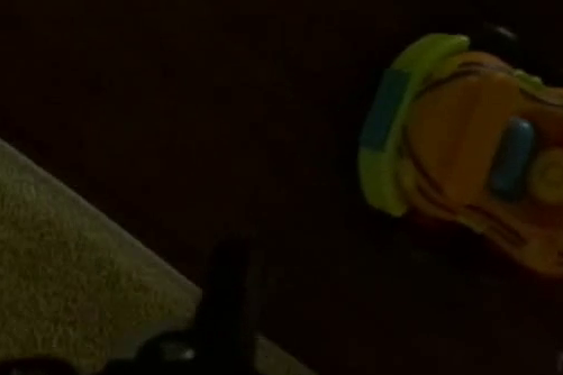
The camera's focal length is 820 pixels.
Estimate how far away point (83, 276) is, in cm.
28.4
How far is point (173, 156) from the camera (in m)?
0.299
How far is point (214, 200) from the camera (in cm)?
30.9
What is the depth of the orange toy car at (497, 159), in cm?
29.8
